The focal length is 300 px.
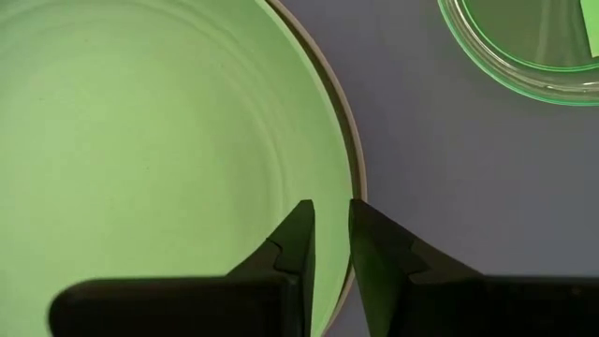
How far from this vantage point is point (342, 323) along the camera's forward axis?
0.568 ft

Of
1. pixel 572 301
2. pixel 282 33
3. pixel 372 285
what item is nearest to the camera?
pixel 572 301

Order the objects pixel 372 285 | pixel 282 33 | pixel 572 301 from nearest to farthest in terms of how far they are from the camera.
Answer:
pixel 572 301, pixel 372 285, pixel 282 33

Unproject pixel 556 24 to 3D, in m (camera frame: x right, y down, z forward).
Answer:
(0.129, -0.072, 0.150)

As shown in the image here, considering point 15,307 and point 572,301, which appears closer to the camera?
point 572,301

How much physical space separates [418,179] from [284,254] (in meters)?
0.121

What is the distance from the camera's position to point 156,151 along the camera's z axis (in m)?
0.166

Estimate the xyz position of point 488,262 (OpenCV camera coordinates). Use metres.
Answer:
(0.107, 0.054, 0.171)

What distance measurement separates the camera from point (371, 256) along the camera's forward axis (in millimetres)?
79

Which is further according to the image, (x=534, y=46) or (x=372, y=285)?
(x=534, y=46)

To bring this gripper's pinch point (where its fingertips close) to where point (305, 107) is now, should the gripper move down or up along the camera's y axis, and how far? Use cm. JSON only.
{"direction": "up", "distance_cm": 4.9}

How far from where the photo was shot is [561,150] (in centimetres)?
16.0

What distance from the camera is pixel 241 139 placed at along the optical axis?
6.40 inches

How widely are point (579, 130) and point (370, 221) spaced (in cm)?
15.1

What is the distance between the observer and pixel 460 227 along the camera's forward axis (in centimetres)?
16.8

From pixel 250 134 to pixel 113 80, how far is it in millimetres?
79

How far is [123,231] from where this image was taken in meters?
0.172

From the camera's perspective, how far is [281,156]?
0.161 meters

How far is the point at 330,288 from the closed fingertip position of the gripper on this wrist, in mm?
66

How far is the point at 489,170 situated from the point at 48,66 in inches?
9.60

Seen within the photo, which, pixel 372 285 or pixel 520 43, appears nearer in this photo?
pixel 372 285

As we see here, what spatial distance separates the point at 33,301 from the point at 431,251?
22.7 cm

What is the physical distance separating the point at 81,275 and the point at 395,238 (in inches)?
7.40

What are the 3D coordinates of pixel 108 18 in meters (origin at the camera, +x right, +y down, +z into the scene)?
(-0.098, -0.077, 0.154)

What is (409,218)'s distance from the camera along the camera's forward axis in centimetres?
16.9

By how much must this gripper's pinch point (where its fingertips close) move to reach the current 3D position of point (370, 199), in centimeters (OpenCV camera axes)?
(2.9, -0.1, 5.9)

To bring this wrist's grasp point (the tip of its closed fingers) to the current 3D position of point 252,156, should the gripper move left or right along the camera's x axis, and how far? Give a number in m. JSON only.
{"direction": "left", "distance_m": 0.036}
